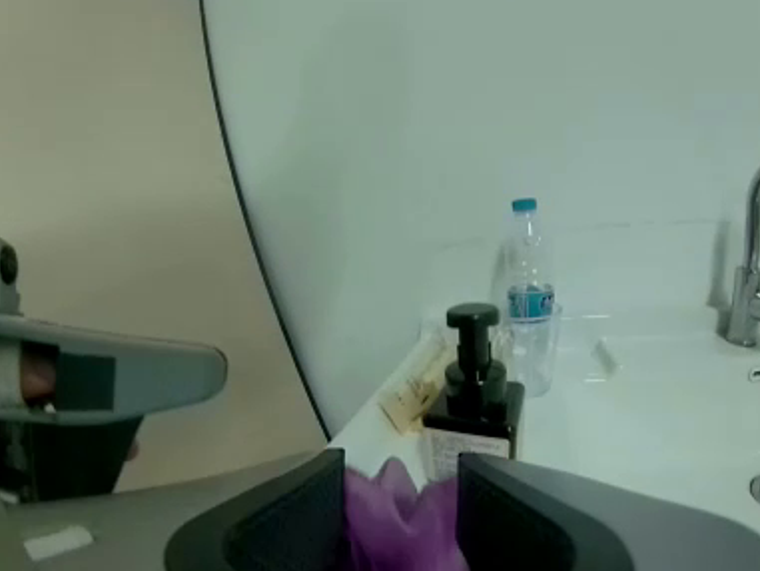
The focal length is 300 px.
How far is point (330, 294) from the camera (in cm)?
58.9
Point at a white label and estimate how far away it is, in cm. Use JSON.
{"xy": [443, 444], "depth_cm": 20.9}
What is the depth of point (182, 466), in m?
0.413
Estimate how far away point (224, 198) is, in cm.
56.2
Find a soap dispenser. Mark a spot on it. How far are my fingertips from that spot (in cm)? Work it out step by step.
Where the fingertips would meet: pixel (388, 453), depth ≈ 10.7 cm
Soap dispenser: pixel (475, 414), depth ≈ 20.3 cm
Ahead = object depth − fingertip depth = 20.3 − 10.7 = 9.6 cm
Right of the fingertips ≈ 5.5 cm
Down from the fingertips ≈ 1.9 cm
Total distance = √(ahead² + right² + down²) = √(9.6² + 5.5² + 1.9²) = 11.2 cm
